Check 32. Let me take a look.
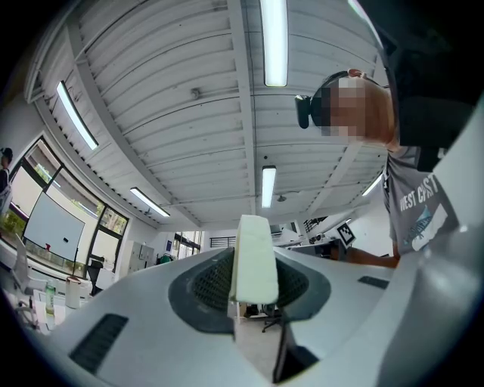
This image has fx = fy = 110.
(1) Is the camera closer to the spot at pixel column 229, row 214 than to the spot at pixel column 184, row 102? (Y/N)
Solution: N
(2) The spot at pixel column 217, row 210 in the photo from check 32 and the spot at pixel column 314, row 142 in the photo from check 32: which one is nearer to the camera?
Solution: Looks like the spot at pixel column 314, row 142 in the photo from check 32.
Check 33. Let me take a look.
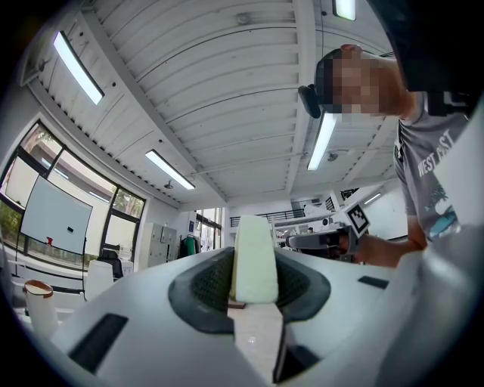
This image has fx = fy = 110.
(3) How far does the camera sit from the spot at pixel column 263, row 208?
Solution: 21.8 feet from the camera.
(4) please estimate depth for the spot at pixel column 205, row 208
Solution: About 12.2 feet from the camera.
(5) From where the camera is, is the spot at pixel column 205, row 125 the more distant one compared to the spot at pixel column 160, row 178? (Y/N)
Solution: N
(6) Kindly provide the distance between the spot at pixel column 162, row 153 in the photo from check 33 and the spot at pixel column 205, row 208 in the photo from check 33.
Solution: Best guess: 7.5 feet.
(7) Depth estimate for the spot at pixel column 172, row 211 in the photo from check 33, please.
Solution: The depth is 12.0 feet.
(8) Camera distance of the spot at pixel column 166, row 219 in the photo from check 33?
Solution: It's roughly 11.1 feet from the lens.
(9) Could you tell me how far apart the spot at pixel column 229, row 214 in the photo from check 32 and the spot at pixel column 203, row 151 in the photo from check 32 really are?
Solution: They're about 7.5 feet apart.
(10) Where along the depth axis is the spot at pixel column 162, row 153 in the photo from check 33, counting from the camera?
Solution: Looks like 6.1 feet.
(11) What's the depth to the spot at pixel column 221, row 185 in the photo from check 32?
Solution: Around 7.8 feet.
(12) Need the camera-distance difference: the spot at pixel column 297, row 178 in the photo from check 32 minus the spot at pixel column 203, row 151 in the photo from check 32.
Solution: It's 2.1 feet deeper.
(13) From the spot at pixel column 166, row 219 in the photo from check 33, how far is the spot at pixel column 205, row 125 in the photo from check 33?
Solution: They're about 11.0 feet apart.
